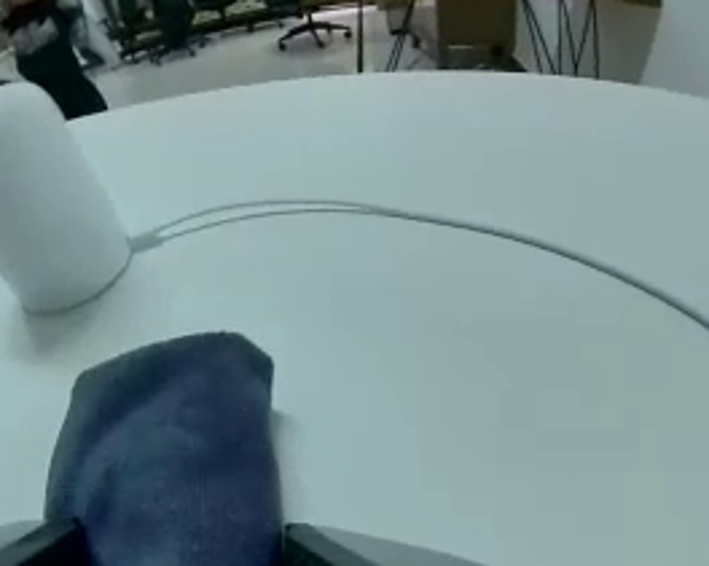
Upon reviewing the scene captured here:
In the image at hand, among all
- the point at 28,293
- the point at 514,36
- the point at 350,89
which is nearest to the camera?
the point at 28,293

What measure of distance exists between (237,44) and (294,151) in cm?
418.8

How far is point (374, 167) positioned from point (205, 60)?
3.991 meters

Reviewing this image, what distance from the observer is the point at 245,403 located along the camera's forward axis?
3.69 inches

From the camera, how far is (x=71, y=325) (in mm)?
159

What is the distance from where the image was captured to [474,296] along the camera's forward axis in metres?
0.165

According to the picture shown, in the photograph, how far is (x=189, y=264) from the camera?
19.1 centimetres

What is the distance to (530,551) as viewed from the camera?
0.098 m

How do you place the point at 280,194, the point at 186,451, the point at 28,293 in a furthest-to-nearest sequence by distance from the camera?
1. the point at 280,194
2. the point at 28,293
3. the point at 186,451

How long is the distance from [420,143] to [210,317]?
179mm

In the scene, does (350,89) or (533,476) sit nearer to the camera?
(533,476)

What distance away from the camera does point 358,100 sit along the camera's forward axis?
1.081ft

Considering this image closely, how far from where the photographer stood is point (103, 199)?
7.23 inches

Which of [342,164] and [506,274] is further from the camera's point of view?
[342,164]

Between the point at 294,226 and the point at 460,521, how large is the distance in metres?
0.151

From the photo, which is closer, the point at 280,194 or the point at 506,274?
the point at 506,274

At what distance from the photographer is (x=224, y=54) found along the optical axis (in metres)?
3.476

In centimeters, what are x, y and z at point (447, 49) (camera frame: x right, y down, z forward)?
(61.4, -135.4, 240.9)

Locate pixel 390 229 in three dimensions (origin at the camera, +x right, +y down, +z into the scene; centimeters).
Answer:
(1.7, -2.5, 20.0)

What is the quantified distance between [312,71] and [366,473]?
3.110 m

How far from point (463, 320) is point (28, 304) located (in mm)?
204

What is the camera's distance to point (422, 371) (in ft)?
0.460

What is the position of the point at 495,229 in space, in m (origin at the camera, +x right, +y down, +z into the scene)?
(0.065, -0.024, 0.198)
